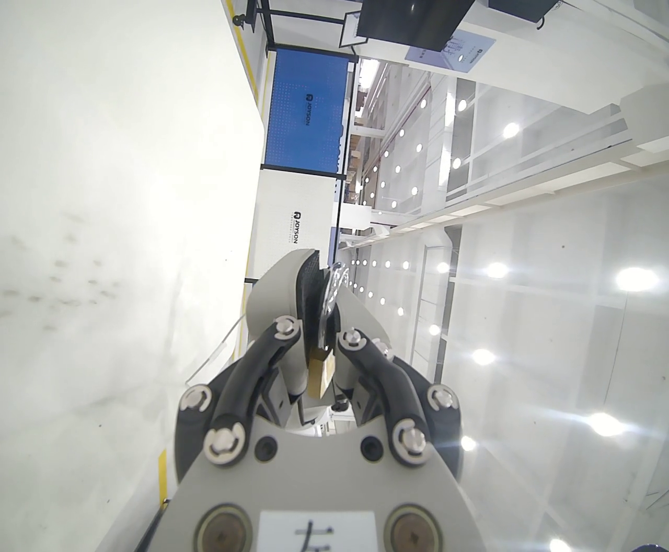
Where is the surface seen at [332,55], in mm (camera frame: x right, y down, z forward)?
(89, -2813, 3055)

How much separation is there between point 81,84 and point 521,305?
15.407ft

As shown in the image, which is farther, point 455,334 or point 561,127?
point 455,334

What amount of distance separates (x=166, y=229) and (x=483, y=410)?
516.0 centimetres

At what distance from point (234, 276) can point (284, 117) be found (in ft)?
10.596

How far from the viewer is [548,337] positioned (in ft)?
10.900

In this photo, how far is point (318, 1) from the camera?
7.536 feet

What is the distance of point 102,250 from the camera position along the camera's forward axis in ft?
0.573

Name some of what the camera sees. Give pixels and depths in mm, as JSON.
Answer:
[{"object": "silver shackle", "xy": [334, 279], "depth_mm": 117}]

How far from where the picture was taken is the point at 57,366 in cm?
14.8

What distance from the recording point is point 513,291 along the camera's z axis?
374.4 cm

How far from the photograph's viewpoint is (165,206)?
0.247m

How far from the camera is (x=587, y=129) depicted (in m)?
2.797

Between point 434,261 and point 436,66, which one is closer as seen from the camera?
point 436,66

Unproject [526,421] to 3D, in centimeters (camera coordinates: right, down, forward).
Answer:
(294.6, 211.3, 344.9)

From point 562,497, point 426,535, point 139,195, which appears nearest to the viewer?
point 426,535

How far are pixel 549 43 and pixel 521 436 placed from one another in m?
4.942

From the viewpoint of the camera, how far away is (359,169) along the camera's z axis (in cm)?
613.2
